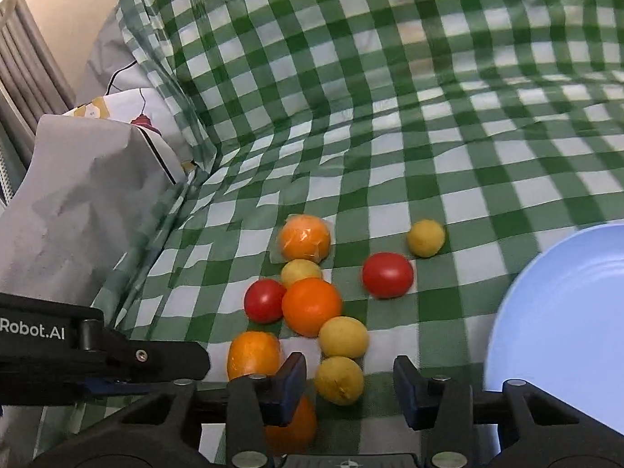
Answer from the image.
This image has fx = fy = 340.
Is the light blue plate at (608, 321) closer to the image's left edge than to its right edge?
no
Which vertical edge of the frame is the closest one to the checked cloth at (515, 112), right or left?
right
